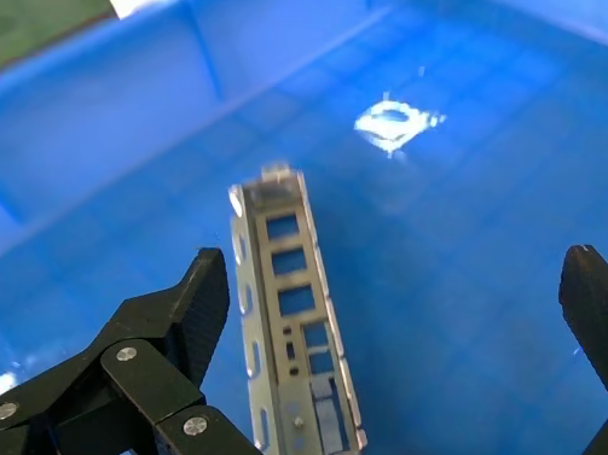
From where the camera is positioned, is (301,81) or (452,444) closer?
(452,444)

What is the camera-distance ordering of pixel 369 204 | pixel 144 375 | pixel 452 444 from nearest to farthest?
pixel 144 375
pixel 452 444
pixel 369 204

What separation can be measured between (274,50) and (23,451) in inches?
10.65

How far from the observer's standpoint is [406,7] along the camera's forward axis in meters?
0.36

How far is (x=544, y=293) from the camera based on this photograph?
0.704ft

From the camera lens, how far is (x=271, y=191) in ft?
0.82

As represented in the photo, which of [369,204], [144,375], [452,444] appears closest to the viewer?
[144,375]

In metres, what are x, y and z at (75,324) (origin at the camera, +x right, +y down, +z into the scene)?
(-0.099, 0.042, 0.240)

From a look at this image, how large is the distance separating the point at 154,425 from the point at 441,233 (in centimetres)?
17.8

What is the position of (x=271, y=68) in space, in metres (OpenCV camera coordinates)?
(-0.019, -0.095, 0.320)

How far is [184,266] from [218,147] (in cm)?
7.7

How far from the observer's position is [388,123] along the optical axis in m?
0.29

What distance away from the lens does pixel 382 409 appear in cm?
19.7

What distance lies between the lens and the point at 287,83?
0.32 metres

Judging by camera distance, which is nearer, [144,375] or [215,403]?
[144,375]

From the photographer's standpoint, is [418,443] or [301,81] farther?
[301,81]

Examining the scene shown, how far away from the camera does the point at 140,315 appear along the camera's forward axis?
0.410 ft

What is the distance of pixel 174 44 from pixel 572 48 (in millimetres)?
233

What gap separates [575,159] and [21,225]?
278 mm

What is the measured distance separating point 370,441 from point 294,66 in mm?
227

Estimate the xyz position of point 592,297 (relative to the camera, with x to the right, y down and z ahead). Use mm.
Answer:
(75, 18, 129)

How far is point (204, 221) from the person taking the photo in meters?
0.27

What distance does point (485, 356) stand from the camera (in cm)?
20.3
